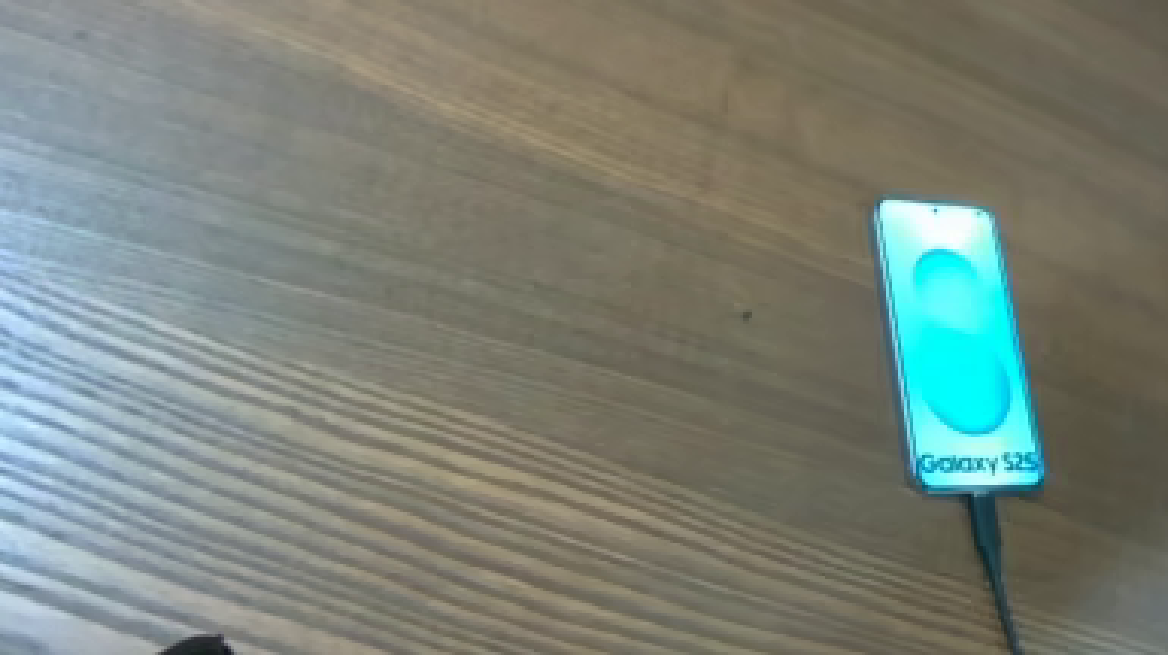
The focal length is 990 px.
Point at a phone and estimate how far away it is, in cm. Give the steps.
Position in the image: (941, 259)
Edge pixels: (935, 205), (979, 490)
Span in the image = sqrt((979 - 935)**2 + (490 - 205)**2) = 288 px
Physical span ~ 14.3 cm
Distance from the camera = focal length * physical span / span in the image = 990 * 14.3 / 288 = 49.2 cm
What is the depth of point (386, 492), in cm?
35.2
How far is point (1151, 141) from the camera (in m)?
0.586
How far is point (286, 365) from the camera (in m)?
0.354
